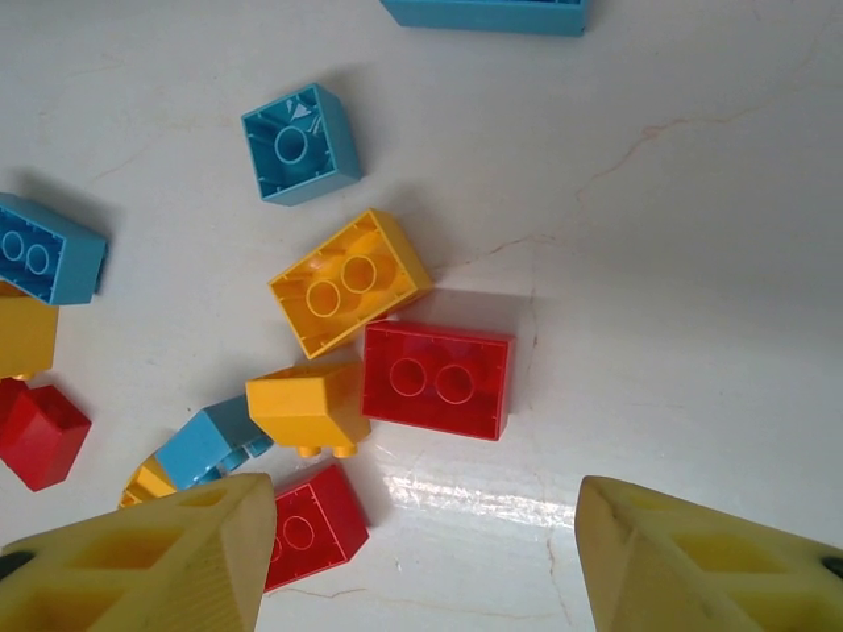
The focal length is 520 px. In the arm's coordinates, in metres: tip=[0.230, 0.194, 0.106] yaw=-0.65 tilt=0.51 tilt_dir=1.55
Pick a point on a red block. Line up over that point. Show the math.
Red block: at (435, 378)
Going straight down, the gripper lands at: (496, 410)
Gap right in the picture ≈ -0.020 m
Gap up in the picture ≈ 0.008 m
Picture right, in the arm's axes = (cos(yaw), sin(yaw)) = (cos(-0.65), sin(-0.65)) = (0.796, -0.605)
Picture up, in the arm's axes = (-sin(yaw), cos(yaw)) = (0.605, 0.796)
Move = gap right × picture right + gap up × picture up = -0.020 × (0.796, -0.605) + 0.008 × (0.605, 0.796) = (-0.011, 0.018) m
Goal = tip + move = (0.230, 0.194) + (-0.011, 0.018) = (0.219, 0.212) m
Distance to move = √((-0.011)² + 0.018²) = 0.021 m
Lined up already (within 0.02 m)? 0.021 ≥ 0.02, so no
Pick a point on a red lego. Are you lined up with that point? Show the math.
Red lego: at (45, 431)
Going straight down, the gripper lands at: (496, 410)
Gap right in the picture ≈ -0.210 m
Gap up in the picture ≈ -0.031 m
Picture right, in the arm's axes = (cos(yaw), sin(yaw)) = (cos(-0.65), sin(-0.65)) = (0.796, -0.605)
Picture up, in the arm's axes = (-sin(yaw), cos(yaw)) = (0.605, 0.796)
Move = gap right × picture right + gap up × picture up = -0.210 × (0.796, -0.605) + (-0.031) × (0.605, 0.796) = (-0.186, 0.102) m
Goal = tip + move = (0.230, 0.194) + (-0.186, 0.102) = (0.044, 0.296) m
Distance to move = √((-0.186)² + 0.102²) = 0.212 m
Lined up (within 0.02 m)? 0.212 ≥ 0.02, so no
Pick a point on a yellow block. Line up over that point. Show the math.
Yellow block: at (366, 270)
Going straight down, the gripper lands at: (496, 410)
Gap right in the picture ≈ -0.047 m
Gap up in the picture ≈ 0.043 m
Picture right, in the arm's axes = (cos(yaw), sin(yaw)) = (cos(-0.65), sin(-0.65)) = (0.796, -0.605)
Picture up, in the arm's axes = (-sin(yaw), cos(yaw)) = (0.605, 0.796)
Move = gap right × picture right + gap up × picture up = -0.047 × (0.796, -0.605) + 0.043 × (0.605, 0.796) = (-0.011, 0.063) m
Goal = tip + move = (0.230, 0.194) + (-0.011, 0.063) = (0.219, 0.257) m
Distance to move = √((-0.011)² + 0.063²) = 0.064 m
Lined up already (within 0.02 m)? 0.064 ≥ 0.02, so no
